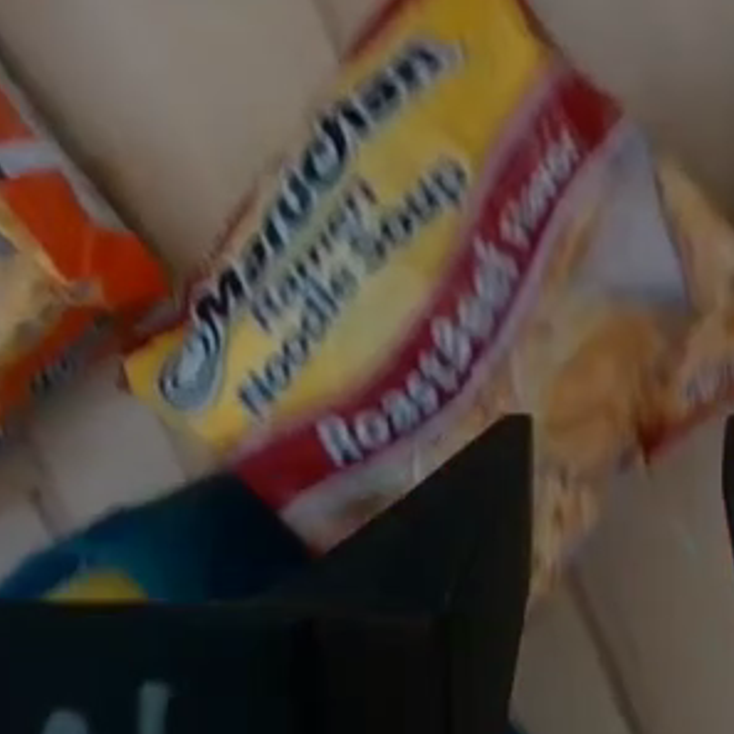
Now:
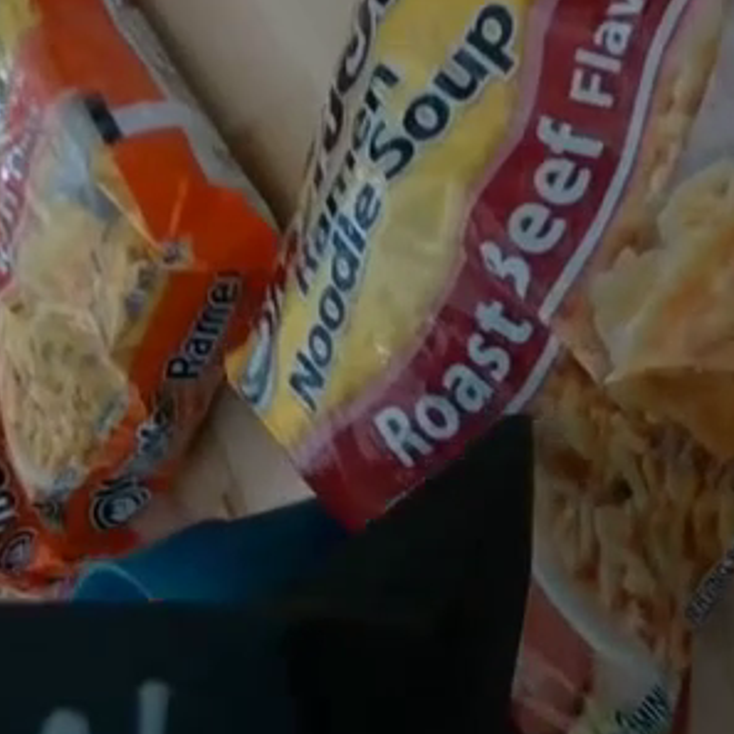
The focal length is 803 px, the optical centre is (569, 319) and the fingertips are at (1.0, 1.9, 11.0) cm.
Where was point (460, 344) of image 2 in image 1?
[403, 382]
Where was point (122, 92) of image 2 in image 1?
out of view
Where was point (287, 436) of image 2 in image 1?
[223, 436]
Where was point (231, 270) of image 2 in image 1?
[127, 305]
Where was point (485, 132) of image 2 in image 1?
[441, 245]
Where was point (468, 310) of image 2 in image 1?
[415, 360]
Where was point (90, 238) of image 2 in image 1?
out of view
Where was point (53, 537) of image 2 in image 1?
out of view
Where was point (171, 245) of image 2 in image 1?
[78, 284]
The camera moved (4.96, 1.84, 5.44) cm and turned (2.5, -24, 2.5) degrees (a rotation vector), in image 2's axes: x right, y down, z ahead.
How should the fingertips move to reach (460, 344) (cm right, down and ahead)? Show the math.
Match in image 1: (403, 382)
Lens distortion: small
Without the rotation = (403, 382) rotated by (-2.5, 24, -2.5) degrees = (748, 418)
Parallax in x = 748 - 460 = 288 px
Pixels from centre = 748 - 569 = 179 px
Depth = (focal length * move right - pixels from centre * move ahead) / parallax = (803 * 4.96 - 179 * 5.44) / 288 = (3982.88 - 973.76) / 288 = 3009.12 / 288 = 10.4 cm
Right of the camera = (x - centre x) * depth / focal length = (460 - 569) * 10.4 / 803 = -1.4 cm
Down from the camera = (y - centre y) * depth / focal length = (344 - 319) * 10.4 / 803 = 0.3 cm
From the fingertips = (right, down, depth) - fingertips = (-1.4, 0.3, 10.4) - (1.0, 1.9, 11.0) = (-2.4, -1.6, -0.6) cm
Between the fingers? maybe
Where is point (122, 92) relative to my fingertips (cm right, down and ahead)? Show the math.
Match in image 1: out of view, so can't triangulate
Estimated depth: about 17.6 cm
Right of the camera = (x - centre x) * depth / focal length = (122 - 569) * 17.6 / 803 = -9.8 cm
Down from the camera = (y - centre y) * depth / focal length = (92 - 319) * 17.6 / 803 = -5.0 cm
From the fingertips = (right, down, depth) - fingertips = (-9.8, -5.0, 17.6) - (1.0, 1.9, 11.0) = (-10.8, -6.9, 6.6) cm
Between the fingers? no
